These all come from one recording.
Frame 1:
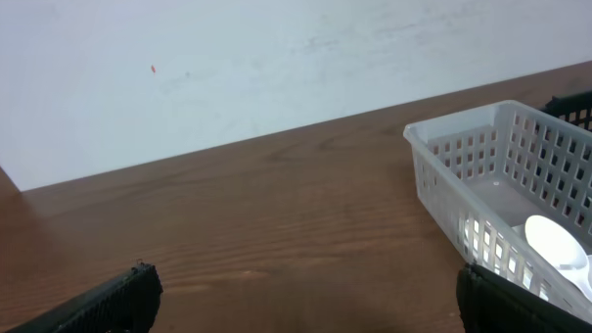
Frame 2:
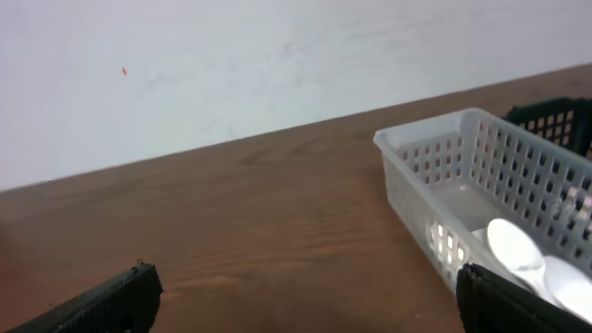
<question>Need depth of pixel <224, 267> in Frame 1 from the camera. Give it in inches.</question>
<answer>13.5 inches</answer>
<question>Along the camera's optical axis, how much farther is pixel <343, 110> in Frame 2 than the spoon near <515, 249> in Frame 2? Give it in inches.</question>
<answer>13.5 inches</answer>
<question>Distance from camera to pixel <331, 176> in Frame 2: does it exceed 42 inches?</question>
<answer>No</answer>
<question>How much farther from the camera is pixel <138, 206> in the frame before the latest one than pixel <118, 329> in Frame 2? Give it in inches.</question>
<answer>16.4 inches</answer>
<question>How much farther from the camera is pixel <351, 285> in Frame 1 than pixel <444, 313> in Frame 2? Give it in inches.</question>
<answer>1.5 inches</answer>
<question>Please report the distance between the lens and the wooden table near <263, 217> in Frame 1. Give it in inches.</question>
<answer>15.9 inches</answer>
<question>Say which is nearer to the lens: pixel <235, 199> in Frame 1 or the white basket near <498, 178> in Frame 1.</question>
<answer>The white basket near <498, 178> in Frame 1</answer>
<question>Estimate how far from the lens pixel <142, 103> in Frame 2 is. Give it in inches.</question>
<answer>22.6 inches</answer>
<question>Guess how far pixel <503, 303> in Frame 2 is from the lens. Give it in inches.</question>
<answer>2.8 inches</answer>
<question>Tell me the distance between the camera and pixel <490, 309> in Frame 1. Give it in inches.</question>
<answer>3.0 inches</answer>
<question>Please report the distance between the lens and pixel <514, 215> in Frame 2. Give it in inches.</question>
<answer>12.4 inches</answer>
